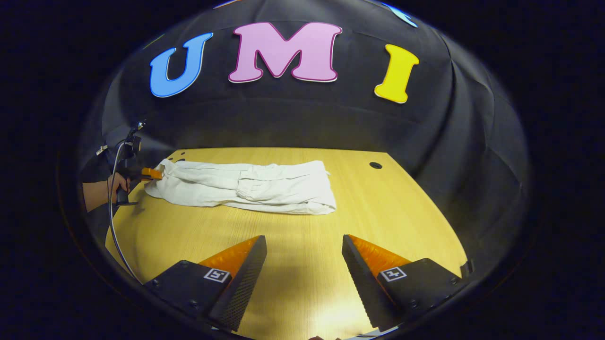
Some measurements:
(1) What's the camera depth reading for the spot at pixel (379, 152) (centimeters)? Leave out the unit.
Solution: 67
(2) Which has the lower depth value, the spot at pixel (304, 194) or the spot at pixel (270, 278)?
Solution: spot at pixel (270, 278)
(3) For the spot at pixel (297, 156) and the spot at pixel (273, 265), which is farther from the camera?
Solution: spot at pixel (297, 156)
